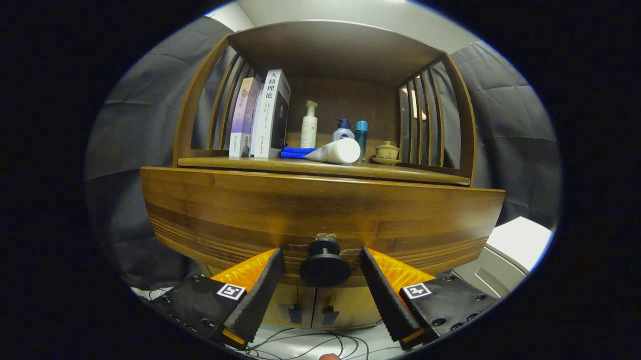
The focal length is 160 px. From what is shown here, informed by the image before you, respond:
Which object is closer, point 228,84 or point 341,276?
point 341,276

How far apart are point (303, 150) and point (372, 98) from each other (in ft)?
1.27

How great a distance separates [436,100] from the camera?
29.6cm

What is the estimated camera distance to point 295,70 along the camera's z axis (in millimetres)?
429

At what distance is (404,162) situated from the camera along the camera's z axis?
50.7 centimetres

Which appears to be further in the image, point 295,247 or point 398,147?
point 398,147

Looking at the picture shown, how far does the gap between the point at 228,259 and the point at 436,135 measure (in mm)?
522

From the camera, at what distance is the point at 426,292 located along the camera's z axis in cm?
5.5

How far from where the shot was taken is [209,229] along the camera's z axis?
0.14 metres

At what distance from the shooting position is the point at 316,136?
531 mm

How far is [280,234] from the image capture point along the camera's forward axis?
0.443 ft

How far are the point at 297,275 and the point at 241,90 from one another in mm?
440

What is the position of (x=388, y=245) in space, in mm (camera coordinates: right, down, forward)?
(61, 65, 139)

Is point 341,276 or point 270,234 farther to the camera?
point 270,234

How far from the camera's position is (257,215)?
0.13m

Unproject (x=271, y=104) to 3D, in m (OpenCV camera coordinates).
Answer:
(-0.122, -0.214, 0.315)

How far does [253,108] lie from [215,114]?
0.10 m

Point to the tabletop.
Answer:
(225, 162)
